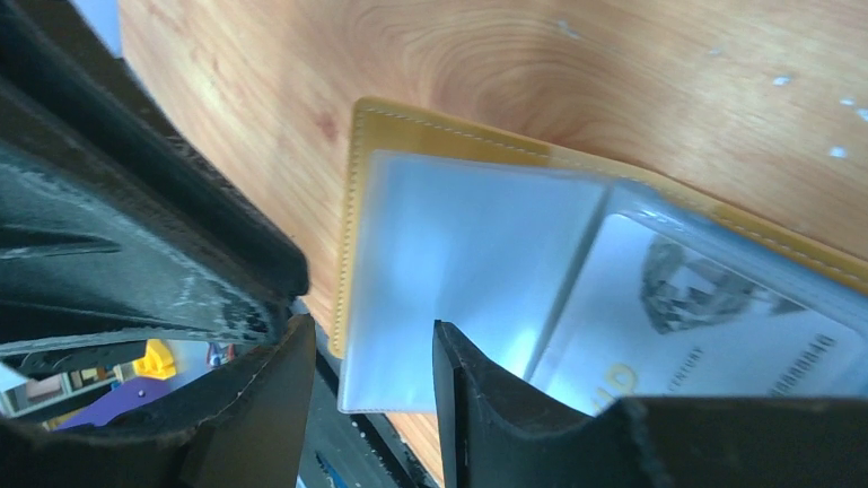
- Nudging the pale printed credit card at (673, 328) so it sits further from the image's vertical centre line means moving it which way, right or left? Return JSON.
- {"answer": "right"}
- Measuring the pale printed credit card at (673, 328)'s sideways offset from the gripper along the camera's right-to-left axis, is it negative or positive? Return JSON.
- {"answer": "negative"}
